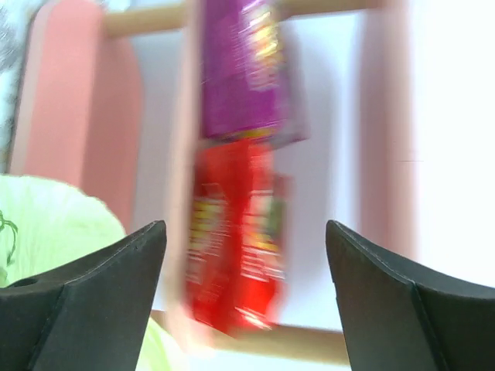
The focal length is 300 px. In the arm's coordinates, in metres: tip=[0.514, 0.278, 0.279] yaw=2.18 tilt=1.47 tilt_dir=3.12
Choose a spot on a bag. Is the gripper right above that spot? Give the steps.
Bag: at (46, 224)
Going straight down, the gripper lands at: (47, 224)
Error right in the image ≈ 0.000 m
Error up in the image ≈ 0.000 m
Image right, in the arm's axes = (cos(yaw), sin(yaw)) = (cos(2.18), sin(2.18)) = (-0.572, 0.820)
Image up, in the arm's axes = (-sin(yaw), cos(yaw)) = (-0.820, -0.572)
Move = error right × image right + error up × image up = 0.000 × (-0.572, 0.820) + 0.000 × (-0.820, -0.572) = (0.000, 0.000) m
New position = tip + move = (0.514, 0.278) + (0.000, 0.000) = (0.514, 0.278) m
Length of the move = √(0.000² + 0.000²) = 0.000 m
Lined up (within 0.02 m)? 0.000 < 0.02, so yes
